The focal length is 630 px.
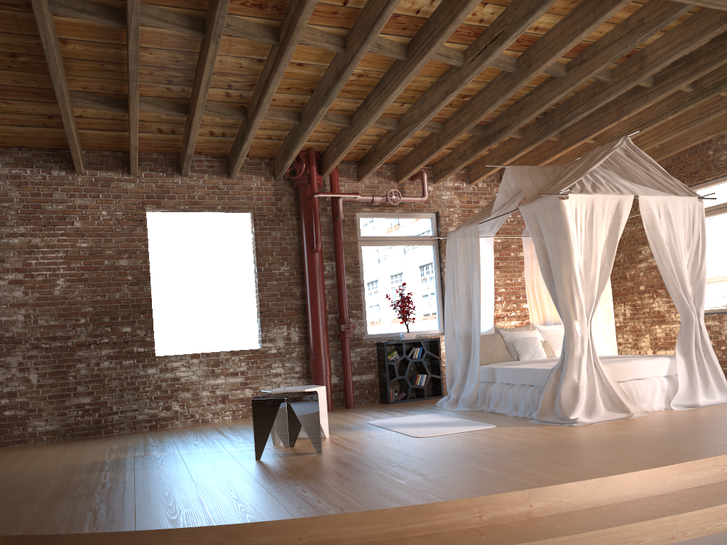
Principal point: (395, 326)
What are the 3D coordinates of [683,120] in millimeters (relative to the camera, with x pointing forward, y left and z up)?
(7888, -3625, 2601)

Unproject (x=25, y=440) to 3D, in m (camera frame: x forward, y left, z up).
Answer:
(7.04, 4.14, -1.28)

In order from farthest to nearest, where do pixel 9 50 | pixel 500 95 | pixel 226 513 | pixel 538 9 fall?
pixel 500 95, pixel 9 50, pixel 538 9, pixel 226 513

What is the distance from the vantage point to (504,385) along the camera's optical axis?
22.2 ft

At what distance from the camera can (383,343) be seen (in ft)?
27.7

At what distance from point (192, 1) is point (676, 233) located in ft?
15.8

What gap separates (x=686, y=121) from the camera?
25.7 feet

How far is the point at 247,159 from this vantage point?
813 centimetres

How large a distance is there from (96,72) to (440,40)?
3.10m

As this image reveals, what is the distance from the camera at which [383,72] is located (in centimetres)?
615

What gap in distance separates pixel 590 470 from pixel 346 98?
4.67m

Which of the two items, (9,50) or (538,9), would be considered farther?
(9,50)

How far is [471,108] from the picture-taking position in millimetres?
6946

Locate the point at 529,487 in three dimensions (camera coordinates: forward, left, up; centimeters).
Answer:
(354, -76, -91)

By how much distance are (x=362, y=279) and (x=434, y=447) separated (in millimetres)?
4167

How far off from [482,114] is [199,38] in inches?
118

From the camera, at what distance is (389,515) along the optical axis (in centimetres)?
332

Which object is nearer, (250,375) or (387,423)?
(387,423)

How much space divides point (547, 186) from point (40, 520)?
525 cm

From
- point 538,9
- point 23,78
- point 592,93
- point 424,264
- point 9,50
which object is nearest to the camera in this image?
point 538,9

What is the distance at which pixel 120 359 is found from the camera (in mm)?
7449

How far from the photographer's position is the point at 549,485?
3549 millimetres

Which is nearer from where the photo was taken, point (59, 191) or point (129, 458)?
point (129, 458)
